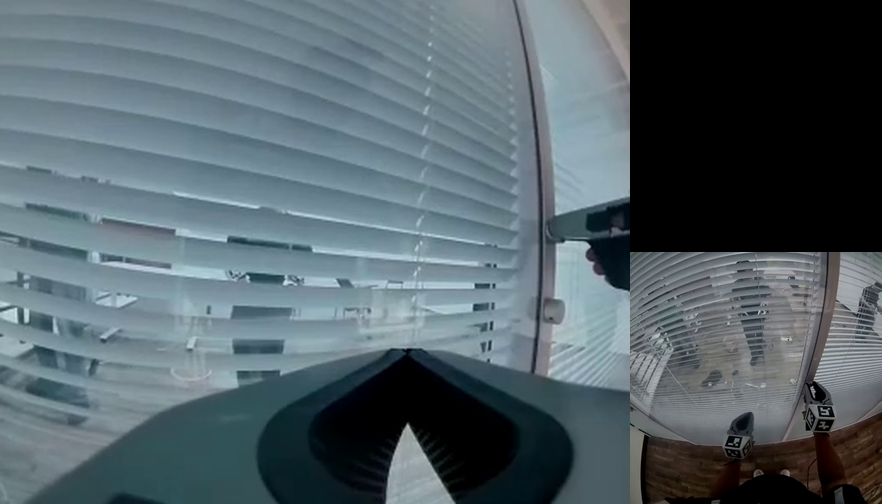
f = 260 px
Measured in 3D, the distance from point x=166, y=236 to point x=429, y=141 is twenty centimetres.
Comparing how far point x=429, y=141 and point x=166, y=236 are from the camera, the nearer is point x=166, y=236.
Looking through the camera, point x=594, y=71 is about thirty-four centimetres away.
The depth at point x=586, y=99 is thirty centimetres.
In the real scene, point x=353, y=202 and point x=523, y=214 are separated by twenty-one centimetres, point to point.
The z-distance from the camera to point x=353, y=202 is eighteen centimetres.
